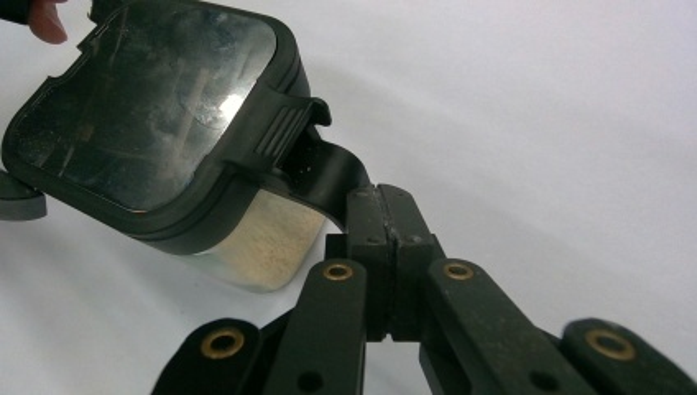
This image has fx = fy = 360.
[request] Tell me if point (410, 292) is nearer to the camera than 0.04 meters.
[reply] No.
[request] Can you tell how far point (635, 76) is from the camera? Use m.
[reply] The range from the camera to point (635, 76) is 0.177 meters.
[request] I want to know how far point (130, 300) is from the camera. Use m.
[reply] From the viewpoint of this photo, point (130, 300) is 0.170 meters away.
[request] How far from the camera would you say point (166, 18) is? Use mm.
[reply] The estimated depth of point (166, 18) from the camera is 108 millimeters.
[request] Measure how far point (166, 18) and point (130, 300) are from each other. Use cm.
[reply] A straight line from point (166, 18) to point (130, 300) would be 13.0 centimeters long.
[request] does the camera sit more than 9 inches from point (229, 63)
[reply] No.
